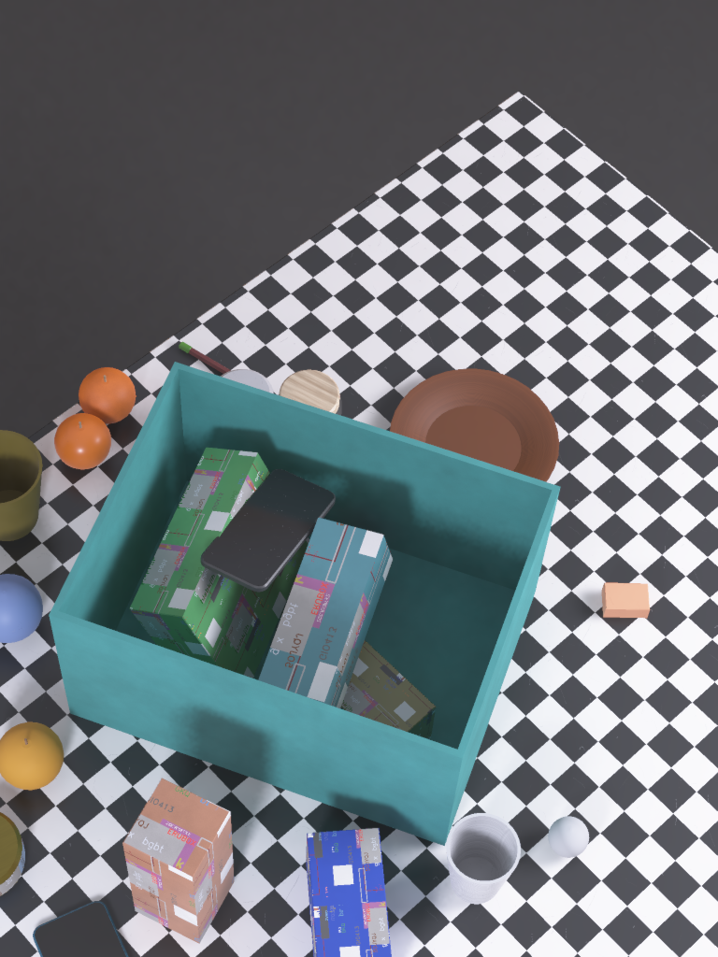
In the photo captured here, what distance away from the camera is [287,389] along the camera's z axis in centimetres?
209.3

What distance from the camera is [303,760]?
1914 mm

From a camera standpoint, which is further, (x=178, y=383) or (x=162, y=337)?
(x=162, y=337)

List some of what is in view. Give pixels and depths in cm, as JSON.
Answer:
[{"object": "cup", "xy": [481, 856], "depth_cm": 195.8}]

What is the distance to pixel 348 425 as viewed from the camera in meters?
1.959

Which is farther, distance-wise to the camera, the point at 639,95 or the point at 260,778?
the point at 639,95

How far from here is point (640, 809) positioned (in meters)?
1.996

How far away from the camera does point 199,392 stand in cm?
200.5

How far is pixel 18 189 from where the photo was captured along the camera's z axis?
3217mm

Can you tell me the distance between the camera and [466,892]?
1.904 meters

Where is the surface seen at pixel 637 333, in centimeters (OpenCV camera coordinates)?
(31.8, -16.6, 229.3)

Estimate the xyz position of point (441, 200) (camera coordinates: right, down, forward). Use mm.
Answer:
(98, -330, 2382)

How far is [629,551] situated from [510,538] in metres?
0.180

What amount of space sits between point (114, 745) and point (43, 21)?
1.761 metres

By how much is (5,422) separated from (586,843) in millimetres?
1356

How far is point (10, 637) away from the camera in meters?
2.026

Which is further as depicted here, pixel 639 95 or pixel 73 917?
pixel 639 95

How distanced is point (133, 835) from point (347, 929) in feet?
0.742
